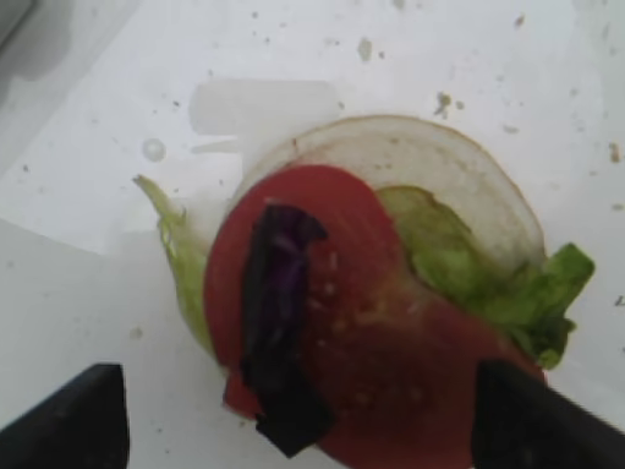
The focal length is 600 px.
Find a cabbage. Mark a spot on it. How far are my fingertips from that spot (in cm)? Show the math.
Where the fingertips would meet: pixel (302, 404), depth ≈ 12.1 cm
Cabbage: pixel (280, 323), depth ≈ 13.1 cm
Forward = object depth − fingertip depth = 13.1 − 12.1 = 1.0 cm
Right of the fingertips ≈ -0.5 cm
Down from the fingertips ≈ -1.5 cm
Distance = √(forward² + right² + down²) = √(1.0² + (-0.5)² + (-1.5)²) = 1.9 cm
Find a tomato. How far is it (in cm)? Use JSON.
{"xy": [363, 355], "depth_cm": 14.2}
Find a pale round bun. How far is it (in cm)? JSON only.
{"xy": [461, 184], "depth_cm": 14.7}
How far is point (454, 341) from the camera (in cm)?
14.1
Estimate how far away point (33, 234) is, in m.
0.165
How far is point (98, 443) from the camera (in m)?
0.104
